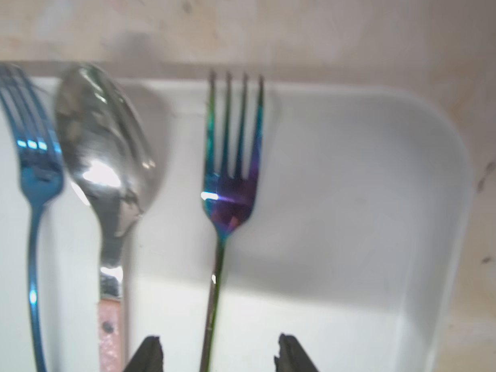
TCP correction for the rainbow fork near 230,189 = 0.2 cm to the right, then 3.5 cm up.
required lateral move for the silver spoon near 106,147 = Left.
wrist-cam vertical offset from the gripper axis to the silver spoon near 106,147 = 5.1 cm up.
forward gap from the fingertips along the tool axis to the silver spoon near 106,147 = 3.5 cm.
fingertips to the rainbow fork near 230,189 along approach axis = 3.3 cm.
